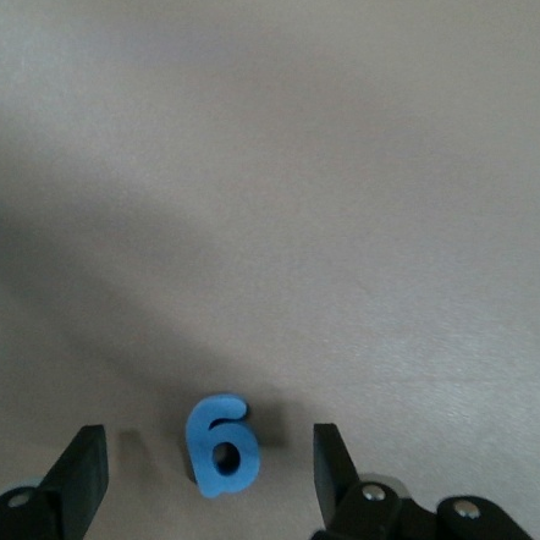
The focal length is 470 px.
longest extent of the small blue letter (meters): 0.03
